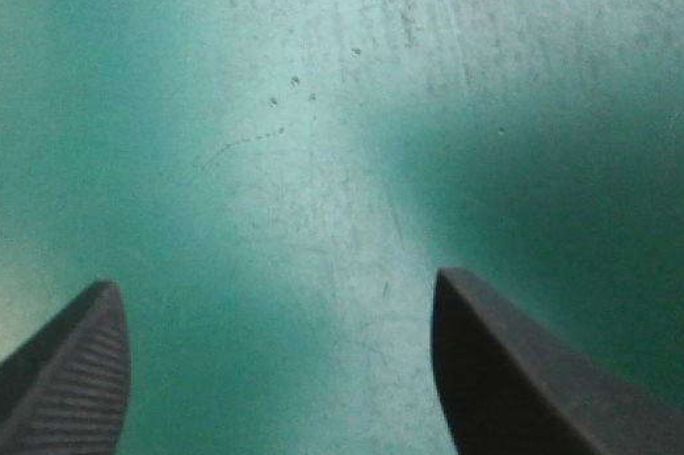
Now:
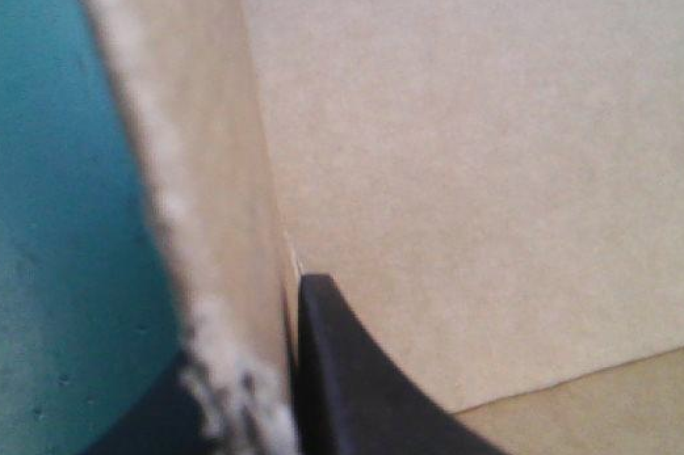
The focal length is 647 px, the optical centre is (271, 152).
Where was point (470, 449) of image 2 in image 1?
on the gripper
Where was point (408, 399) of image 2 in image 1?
on the gripper
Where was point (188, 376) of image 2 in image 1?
on the gripper
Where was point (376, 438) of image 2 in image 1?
on the gripper
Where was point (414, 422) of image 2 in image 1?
on the gripper
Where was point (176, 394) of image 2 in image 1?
on the gripper
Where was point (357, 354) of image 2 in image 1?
on the gripper
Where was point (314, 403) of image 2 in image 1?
on the gripper
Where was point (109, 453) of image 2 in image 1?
on the gripper
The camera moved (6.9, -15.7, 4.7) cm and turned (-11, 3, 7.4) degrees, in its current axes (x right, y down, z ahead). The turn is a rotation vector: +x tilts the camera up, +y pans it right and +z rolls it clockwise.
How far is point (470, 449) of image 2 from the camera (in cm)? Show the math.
Match in image 1: it moves with the camera, so can't triangulate
Depth by eye ≈ 6.5 cm
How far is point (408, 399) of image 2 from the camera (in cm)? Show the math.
Match in image 1: it moves with the camera, so can't triangulate
Depth by eye ≈ 7.6 cm
